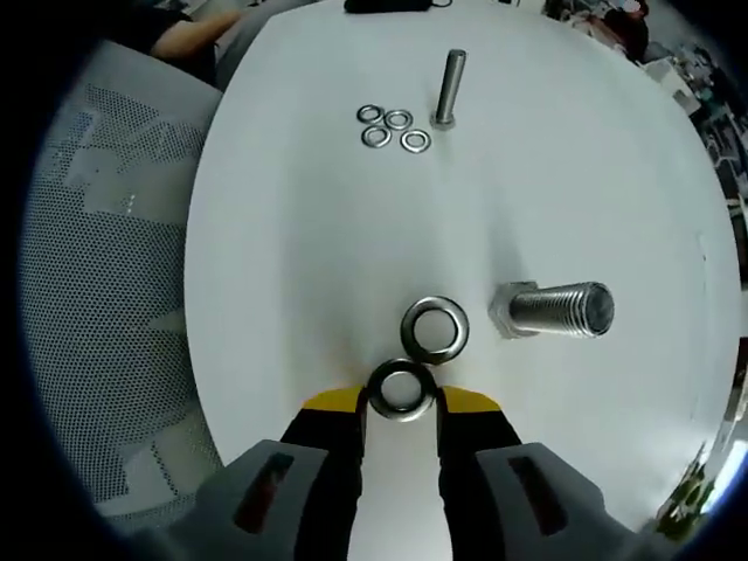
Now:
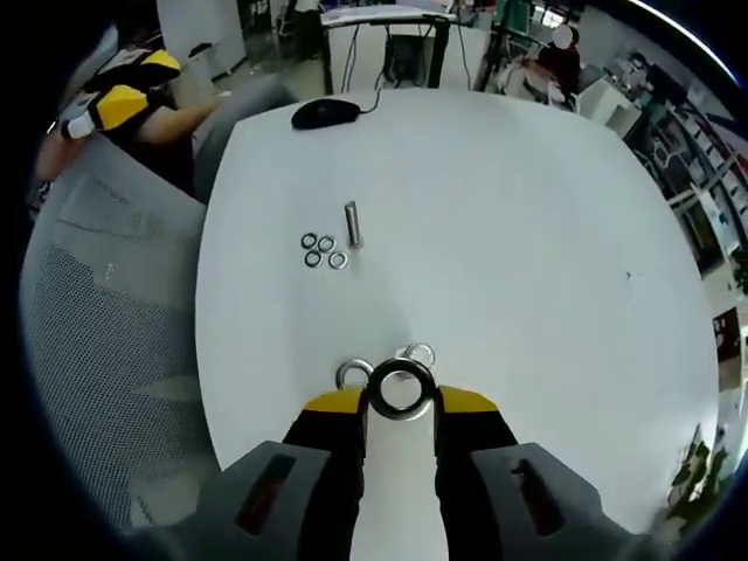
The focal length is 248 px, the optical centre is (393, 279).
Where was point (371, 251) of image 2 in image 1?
[463, 137]
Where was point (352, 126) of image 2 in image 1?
[422, 16]
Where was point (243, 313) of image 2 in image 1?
[257, 212]
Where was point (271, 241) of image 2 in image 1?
[311, 114]
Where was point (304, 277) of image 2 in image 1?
[359, 160]
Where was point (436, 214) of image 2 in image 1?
[541, 116]
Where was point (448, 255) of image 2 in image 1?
[560, 167]
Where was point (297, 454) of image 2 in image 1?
on the gripper
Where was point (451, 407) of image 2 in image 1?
on the gripper
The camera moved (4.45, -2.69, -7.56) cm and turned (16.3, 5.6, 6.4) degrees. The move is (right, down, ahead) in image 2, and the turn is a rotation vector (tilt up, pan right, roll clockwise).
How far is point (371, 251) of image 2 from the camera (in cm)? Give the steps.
In image 1: (463, 137)
Lens distortion: too large to triangulate
Depth ≈ 23.8 cm
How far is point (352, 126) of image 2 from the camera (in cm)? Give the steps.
In image 1: (422, 16)
Lens distortion: too large to triangulate
Depth ≈ 32.3 cm
